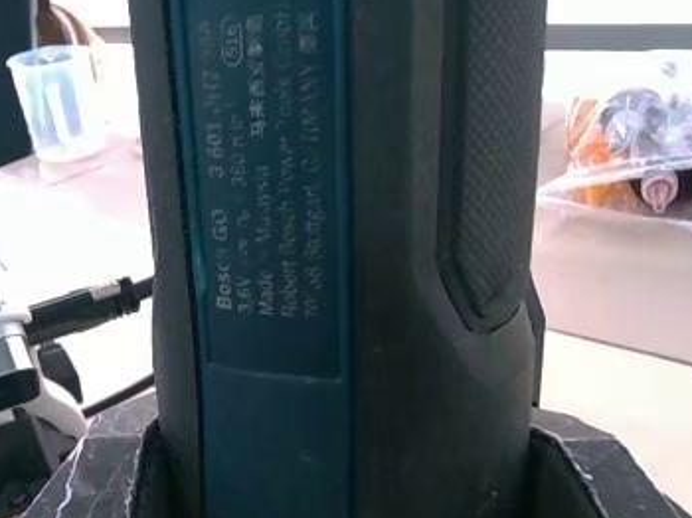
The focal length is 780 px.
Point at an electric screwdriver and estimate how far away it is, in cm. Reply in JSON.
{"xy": [339, 18], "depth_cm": 5.7}
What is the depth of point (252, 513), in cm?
7.1
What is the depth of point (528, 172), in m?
0.067
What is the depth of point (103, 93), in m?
0.803
